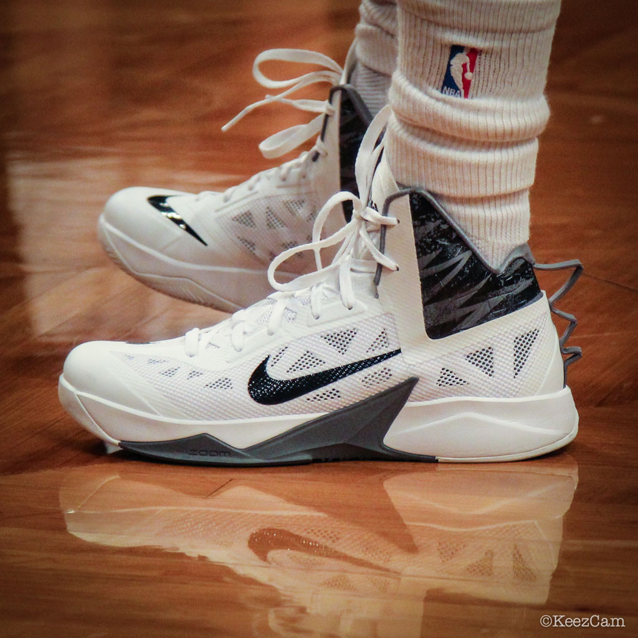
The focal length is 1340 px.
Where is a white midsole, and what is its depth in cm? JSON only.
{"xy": [407, 429], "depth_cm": 85.1}
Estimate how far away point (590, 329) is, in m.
1.050
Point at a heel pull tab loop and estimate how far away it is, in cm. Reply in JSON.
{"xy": [567, 316], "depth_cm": 87.8}
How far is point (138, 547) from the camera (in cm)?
76.9
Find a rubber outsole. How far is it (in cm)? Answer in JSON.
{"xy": [303, 437], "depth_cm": 85.2}
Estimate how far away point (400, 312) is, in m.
0.835
